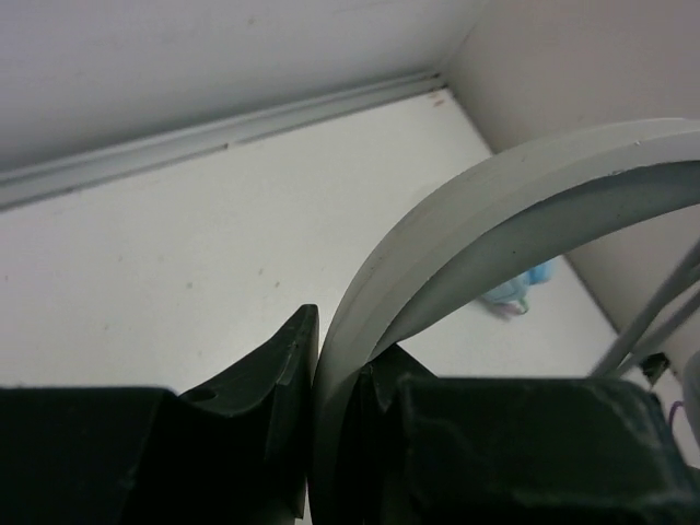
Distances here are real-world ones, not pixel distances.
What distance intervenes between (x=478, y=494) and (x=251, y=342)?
0.51 meters

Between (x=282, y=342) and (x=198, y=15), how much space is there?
1.655 ft

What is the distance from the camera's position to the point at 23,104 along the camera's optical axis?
0.45 meters

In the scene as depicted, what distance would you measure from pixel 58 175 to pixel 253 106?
11.56 inches

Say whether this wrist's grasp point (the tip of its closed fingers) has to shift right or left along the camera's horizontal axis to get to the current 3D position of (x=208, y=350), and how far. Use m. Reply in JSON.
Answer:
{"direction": "left", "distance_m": 0.161}

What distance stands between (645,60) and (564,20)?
14.9 centimetres

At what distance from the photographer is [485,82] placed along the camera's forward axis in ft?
2.83

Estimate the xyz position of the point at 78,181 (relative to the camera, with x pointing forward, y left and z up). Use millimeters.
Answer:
(511, 332, 105)

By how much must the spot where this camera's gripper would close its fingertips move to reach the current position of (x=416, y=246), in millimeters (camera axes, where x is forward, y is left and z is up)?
(-57, -19, 21)

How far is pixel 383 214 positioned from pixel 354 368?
23.24 inches

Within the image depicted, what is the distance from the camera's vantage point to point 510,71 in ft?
2.67

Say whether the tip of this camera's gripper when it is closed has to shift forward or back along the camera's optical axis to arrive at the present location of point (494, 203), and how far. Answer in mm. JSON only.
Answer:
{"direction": "back", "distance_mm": 64}

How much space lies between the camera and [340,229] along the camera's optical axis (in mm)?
629

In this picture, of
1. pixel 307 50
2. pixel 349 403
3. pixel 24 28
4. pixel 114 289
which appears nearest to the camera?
pixel 349 403

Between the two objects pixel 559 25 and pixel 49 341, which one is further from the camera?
pixel 559 25

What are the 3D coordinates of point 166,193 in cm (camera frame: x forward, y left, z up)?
(54.1, 23.7, 9.6)

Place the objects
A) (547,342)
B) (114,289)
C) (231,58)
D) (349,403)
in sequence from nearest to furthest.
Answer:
(349,403)
(114,289)
(231,58)
(547,342)

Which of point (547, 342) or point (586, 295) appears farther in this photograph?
point (586, 295)

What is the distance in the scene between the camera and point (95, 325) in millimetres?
453

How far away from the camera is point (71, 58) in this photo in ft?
1.43

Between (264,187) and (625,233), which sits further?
(625,233)

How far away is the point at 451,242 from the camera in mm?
88

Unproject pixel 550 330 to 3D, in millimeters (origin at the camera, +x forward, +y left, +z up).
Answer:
(729, -339, -107)

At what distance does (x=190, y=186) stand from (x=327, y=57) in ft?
1.01

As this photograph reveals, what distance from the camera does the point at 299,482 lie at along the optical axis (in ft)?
0.30

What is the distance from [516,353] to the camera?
678 mm

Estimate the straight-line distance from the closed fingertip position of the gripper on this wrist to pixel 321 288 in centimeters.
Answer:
43.2
